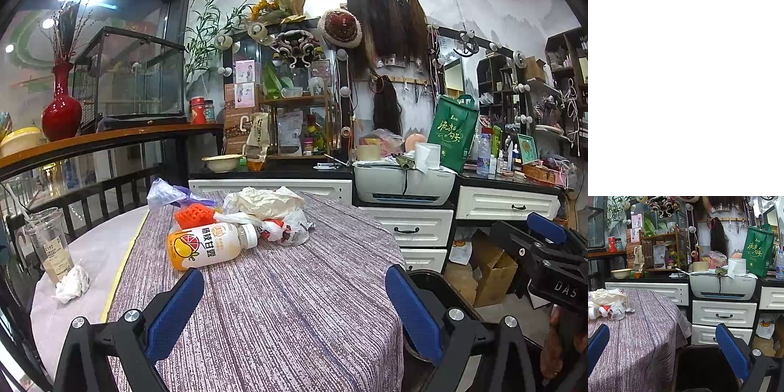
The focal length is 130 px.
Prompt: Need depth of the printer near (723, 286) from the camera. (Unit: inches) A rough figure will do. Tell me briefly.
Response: Estimated at 29 in.

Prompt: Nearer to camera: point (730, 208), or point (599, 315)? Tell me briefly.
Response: That's point (599, 315).

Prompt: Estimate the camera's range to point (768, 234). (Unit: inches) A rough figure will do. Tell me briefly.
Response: Roughly 26 in from the viewpoint.

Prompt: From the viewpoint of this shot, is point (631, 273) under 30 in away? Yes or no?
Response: No

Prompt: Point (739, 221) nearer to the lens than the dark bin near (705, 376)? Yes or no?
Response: No

